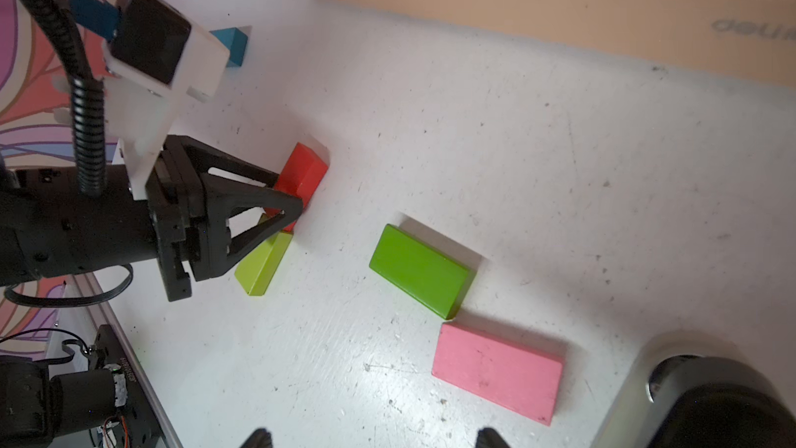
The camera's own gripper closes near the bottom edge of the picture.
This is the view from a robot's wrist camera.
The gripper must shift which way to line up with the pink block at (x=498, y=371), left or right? right
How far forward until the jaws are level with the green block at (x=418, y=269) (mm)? roughly 110 mm
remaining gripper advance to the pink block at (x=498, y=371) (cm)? roughly 6 cm
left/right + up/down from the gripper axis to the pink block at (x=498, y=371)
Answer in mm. right: 59 mm / down: 35 mm
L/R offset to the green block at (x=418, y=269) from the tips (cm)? right: 2 cm
